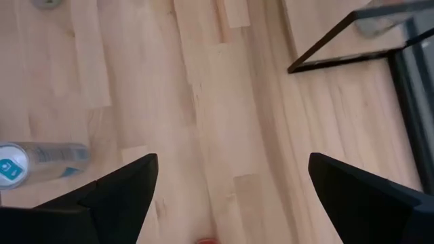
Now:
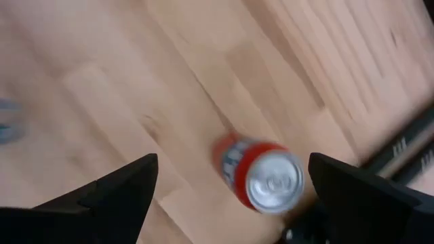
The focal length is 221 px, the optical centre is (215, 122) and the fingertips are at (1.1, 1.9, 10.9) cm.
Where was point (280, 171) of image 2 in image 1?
out of view
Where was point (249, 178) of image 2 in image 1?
out of view
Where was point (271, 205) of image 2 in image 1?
out of view
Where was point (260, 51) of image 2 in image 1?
[262, 186]
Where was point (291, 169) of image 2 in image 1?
out of view
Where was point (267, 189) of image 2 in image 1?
out of view
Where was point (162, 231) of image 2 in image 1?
out of view
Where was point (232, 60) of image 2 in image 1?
[239, 185]
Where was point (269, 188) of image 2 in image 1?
out of view
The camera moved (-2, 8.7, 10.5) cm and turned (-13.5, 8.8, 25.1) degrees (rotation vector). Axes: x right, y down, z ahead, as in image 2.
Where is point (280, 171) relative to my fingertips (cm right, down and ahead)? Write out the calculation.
In image 1: out of view, so can't triangulate
Estimated depth ≈ 18.6 cm
Right of the camera = (x - centre x) × depth / focal length = (280 - 215) × 18.6 / 221 = 5.5 cm
Down from the camera = (y - centre y) × depth / focal length = (171 - 122) × 18.6 / 221 = 4.1 cm
Offset = (right, down, depth) - fingertips = (5.5, 4.1, 18.6) - (1.1, 1.9, 10.9) = (4.4, 2.2, 7.7) cm
Would closing now pinch that exact spot? no
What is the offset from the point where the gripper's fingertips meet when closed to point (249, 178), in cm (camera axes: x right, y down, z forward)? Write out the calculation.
In image 1: out of view, so can't triangulate
Estimated depth ≈ 18.1 cm
Right of the camera = (x - centre x) × depth / focal length = (249 - 215) × 18.1 / 221 = 2.8 cm
Down from the camera = (y - centre y) × depth / focal length = (178 - 122) × 18.1 / 221 = 4.6 cm
Offset = (right, down, depth) - fingertips = (2.8, 4.6, 18.1) - (1.1, 1.9, 10.9) = (1.7, 2.7, 7.2) cm
Would closing now pinch that exact spot? no
